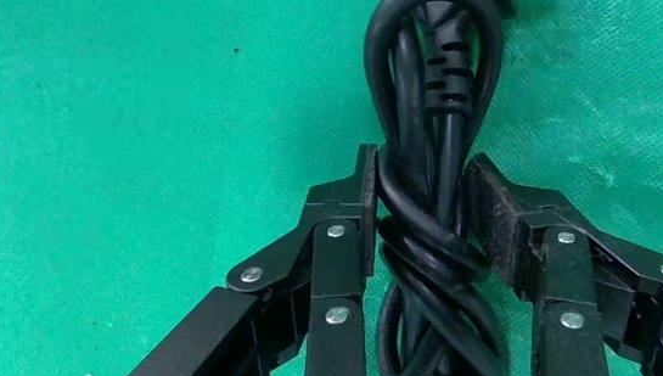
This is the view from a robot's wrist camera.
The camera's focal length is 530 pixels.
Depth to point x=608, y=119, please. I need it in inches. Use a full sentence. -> Measured from the camera, point x=608, y=119 is 6.5 in away.
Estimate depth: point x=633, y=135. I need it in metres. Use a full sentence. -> From where the picture was taken, point x=633, y=135 is about 0.163 m away.
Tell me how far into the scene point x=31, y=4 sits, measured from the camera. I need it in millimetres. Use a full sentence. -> Relative to the camera, point x=31, y=4 sits at a depth of 222 mm.
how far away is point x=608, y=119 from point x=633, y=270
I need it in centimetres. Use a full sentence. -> From point x=633, y=270 to point x=608, y=119 it is 7.7 cm.
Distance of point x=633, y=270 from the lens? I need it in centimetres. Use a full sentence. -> Relative to the camera, point x=633, y=270 sits at a depth of 10.6 cm.
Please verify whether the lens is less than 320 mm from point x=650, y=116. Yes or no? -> yes
